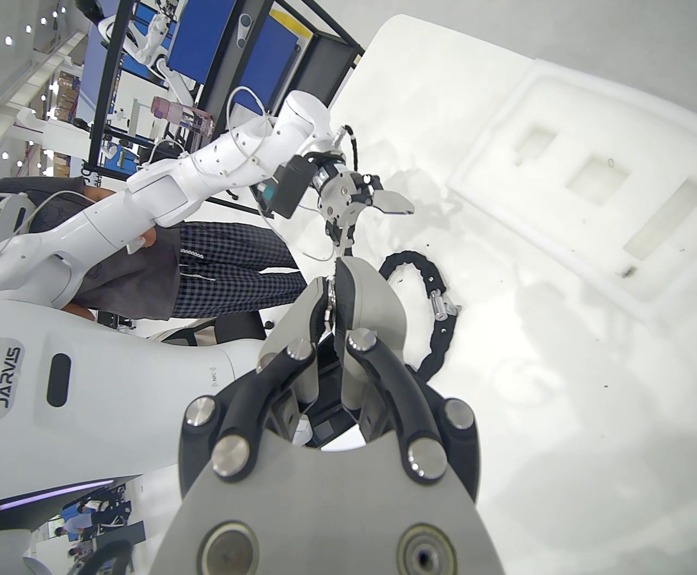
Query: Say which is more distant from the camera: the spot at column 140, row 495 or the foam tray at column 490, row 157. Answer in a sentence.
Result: Between the spot at column 140, row 495 and the foam tray at column 490, row 157, the one lying at greater depth is the spot at column 140, row 495.
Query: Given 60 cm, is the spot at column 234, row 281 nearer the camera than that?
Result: no
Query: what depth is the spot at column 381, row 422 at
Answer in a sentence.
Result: The distance between the lens and the spot at column 381, row 422 is 7.6 cm.
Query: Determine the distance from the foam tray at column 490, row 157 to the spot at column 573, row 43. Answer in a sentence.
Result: The straight-line distance between the foam tray at column 490, row 157 and the spot at column 573, row 43 is 93.3 cm.
